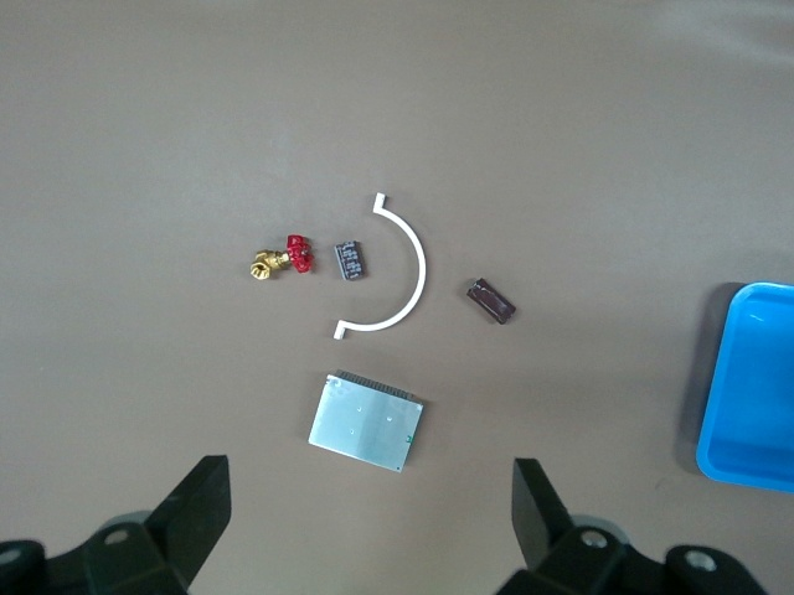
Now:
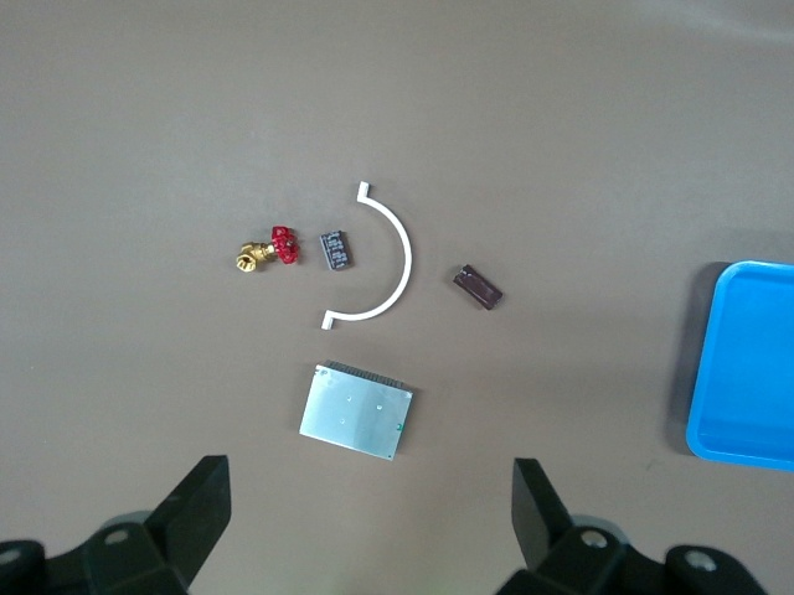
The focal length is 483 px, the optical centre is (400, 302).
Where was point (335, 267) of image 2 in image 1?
[349, 277]
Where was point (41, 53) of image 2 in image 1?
[63, 58]
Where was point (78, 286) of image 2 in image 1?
[91, 289]
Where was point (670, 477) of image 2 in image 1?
[679, 497]
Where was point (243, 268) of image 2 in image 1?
[257, 275]
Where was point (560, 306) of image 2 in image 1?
[572, 322]
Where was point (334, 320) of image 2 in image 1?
[346, 330]
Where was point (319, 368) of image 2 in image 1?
[330, 378]
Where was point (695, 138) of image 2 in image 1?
[712, 158]
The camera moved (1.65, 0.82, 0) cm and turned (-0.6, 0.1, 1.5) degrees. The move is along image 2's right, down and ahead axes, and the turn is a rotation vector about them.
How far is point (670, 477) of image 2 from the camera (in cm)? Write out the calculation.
In image 1: (679, 497)
Lens distortion: small
Without the rotation = (679, 497) rotated by (0.6, -0.1, -1.5) degrees = (682, 484)
Shift in x = 682 − 670 = 12 px
Pixels from centre = 682 − 400 = 282 px
Depth = (focal length × move right − pixels from centre × move ahead) ÷ shift = (483 × 1.65 − 282 × 0) ÷ 12 = (796.95 − 0) ÷ 12 = 796.95 ÷ 12 = 66.4 cm
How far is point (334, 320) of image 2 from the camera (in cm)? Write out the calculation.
In image 1: (346, 330)
Lens distortion: small
Without the rotation = (346, 330) rotated by (0.6, -0.1, -1.5) degrees = (346, 326)
Shift in x = 346 − 334 = 12 px
Pixels from centre = 346 − 400 = -54 px
Depth = (focal length × move right − pixels from centre × move ahead) ÷ shift = (483 × 1.65 − (-54) × 0) ÷ 12 = (796.95 − 0) ÷ 12 = 796.95 ÷ 12 = 66.4 cm
